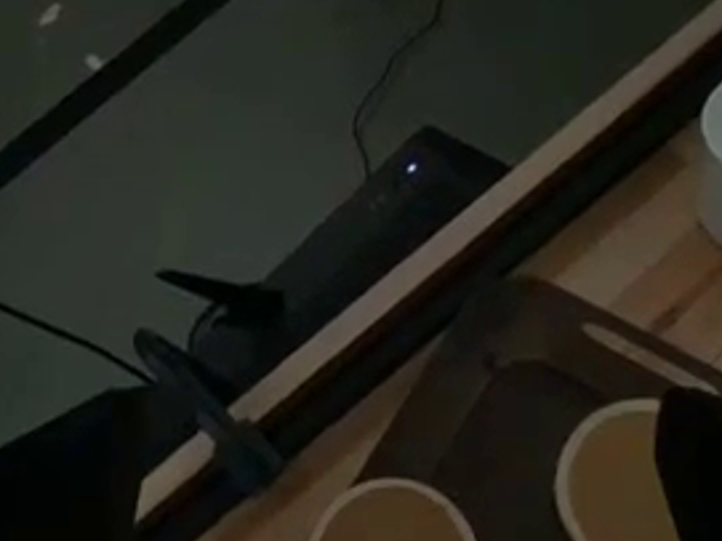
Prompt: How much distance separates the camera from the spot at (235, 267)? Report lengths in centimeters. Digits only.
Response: 142.2

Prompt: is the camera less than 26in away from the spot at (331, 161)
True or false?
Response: False.

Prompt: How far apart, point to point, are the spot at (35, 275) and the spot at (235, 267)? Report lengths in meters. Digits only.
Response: 0.372

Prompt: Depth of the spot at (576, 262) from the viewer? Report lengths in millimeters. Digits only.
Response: 421

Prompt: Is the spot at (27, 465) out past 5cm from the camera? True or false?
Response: True.

